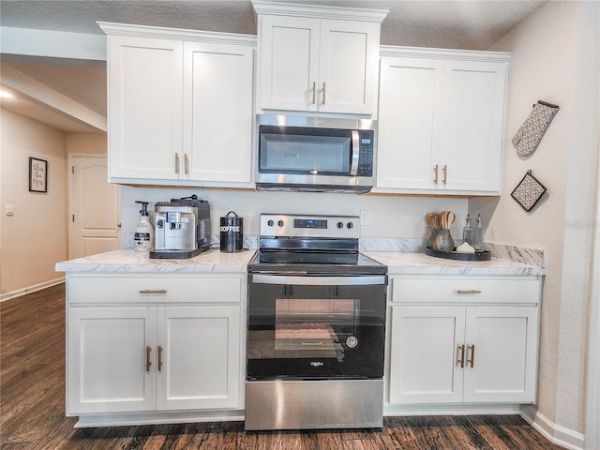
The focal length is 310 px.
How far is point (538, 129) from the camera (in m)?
1.769
